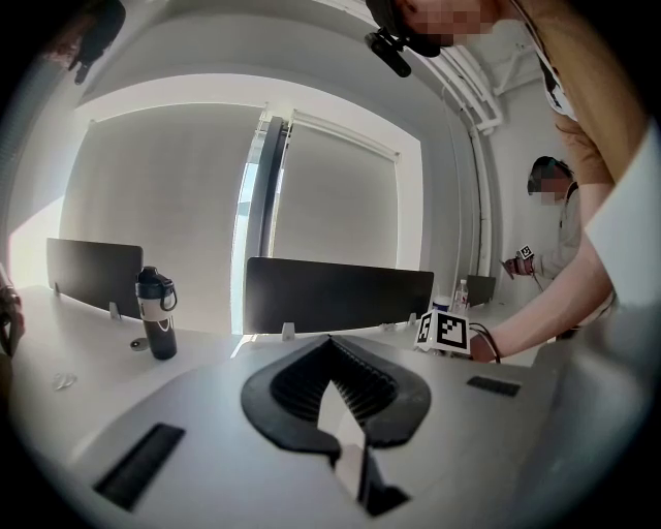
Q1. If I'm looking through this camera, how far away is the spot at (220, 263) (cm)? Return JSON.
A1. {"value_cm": 55}

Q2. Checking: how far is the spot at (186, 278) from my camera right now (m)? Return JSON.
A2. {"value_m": 0.50}

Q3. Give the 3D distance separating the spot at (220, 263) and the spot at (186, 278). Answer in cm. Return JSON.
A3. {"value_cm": 16}

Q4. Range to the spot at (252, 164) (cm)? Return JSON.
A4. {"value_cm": 64}

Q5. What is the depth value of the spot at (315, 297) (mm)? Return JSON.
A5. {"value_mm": 487}

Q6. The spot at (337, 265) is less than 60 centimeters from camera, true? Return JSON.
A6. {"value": true}

